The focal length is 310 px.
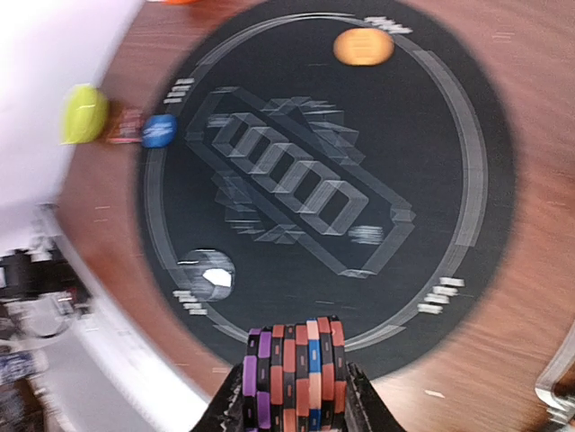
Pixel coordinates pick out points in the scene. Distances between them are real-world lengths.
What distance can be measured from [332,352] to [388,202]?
0.722 ft

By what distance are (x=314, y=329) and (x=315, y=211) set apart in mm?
224

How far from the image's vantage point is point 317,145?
30.8 centimetres

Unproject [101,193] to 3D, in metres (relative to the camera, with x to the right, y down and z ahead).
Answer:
(-0.322, -0.034, 0.450)

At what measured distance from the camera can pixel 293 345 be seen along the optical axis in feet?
0.263

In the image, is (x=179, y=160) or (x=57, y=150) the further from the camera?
(x=57, y=150)

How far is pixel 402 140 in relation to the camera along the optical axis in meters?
0.276

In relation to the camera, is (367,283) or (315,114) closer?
(367,283)

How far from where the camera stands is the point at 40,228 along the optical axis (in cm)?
54.7

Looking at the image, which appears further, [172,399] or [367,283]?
[172,399]

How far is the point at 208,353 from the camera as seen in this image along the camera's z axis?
1.144 feet

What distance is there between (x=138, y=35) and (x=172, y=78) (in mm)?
178

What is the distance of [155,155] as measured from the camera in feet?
1.304

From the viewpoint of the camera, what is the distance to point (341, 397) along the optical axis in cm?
7.1

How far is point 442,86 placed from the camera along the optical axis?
26.1cm

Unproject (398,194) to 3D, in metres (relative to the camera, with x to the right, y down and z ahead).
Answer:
(0.100, -0.017, 0.275)

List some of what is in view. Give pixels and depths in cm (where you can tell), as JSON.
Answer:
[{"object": "green bowl", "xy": [83, 112]}, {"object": "blue disc", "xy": [159, 130], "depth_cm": 39.3}]

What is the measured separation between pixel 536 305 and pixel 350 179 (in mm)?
227
